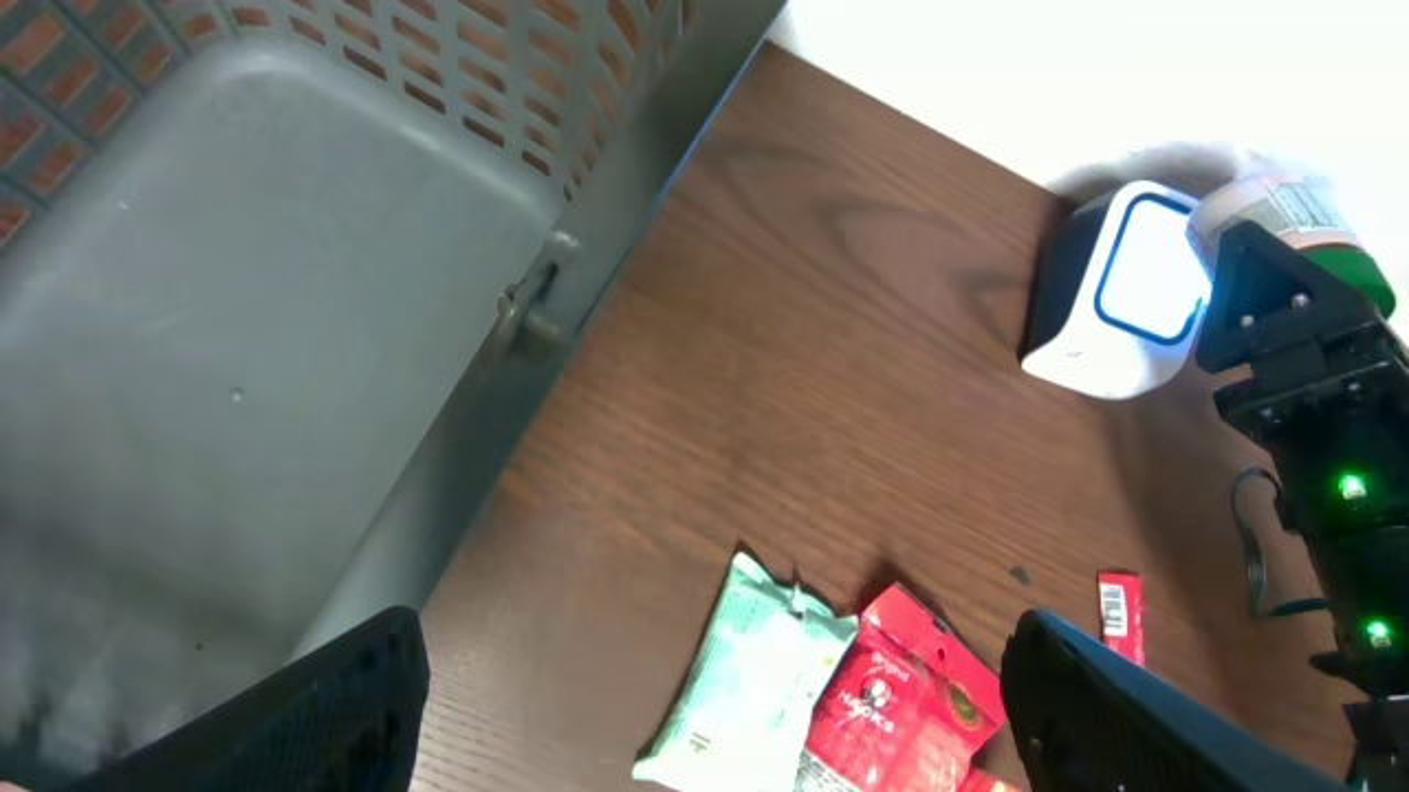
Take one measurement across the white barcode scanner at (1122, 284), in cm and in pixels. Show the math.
Actual size ~ 13.9 cm
Opposite edges: (1087, 392), (1157, 183)
Size in pixels = sqrt((1157 - 1087)**2 + (392 - 183)**2) = 220 px
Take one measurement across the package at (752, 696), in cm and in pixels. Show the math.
Actual size ~ 7.1 cm
Opposite edges: (691, 667), (809, 723)
Size in pixels = sqrt((809 - 691)**2 + (723 - 667)**2) = 131 px
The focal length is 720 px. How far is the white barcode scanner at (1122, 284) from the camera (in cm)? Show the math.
Depth = focal length * actual size / size in pixels = 720 * 13.9 / 220 = 45.5 cm
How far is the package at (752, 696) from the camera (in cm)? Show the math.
Depth = focal length * actual size / size in pixels = 720 * 7.1 / 131 = 39.0 cm
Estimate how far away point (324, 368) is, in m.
0.372
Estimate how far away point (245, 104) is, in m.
0.383
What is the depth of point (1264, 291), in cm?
34.0
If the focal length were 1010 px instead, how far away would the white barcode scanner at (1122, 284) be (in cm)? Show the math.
Depth = focal length * actual size / size in pixels = 1010 * 13.9 / 220 = 63.8 cm
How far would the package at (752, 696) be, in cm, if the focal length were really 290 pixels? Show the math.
Depth = focal length * actual size / size in pixels = 290 * 7.1 / 131 = 15.7 cm
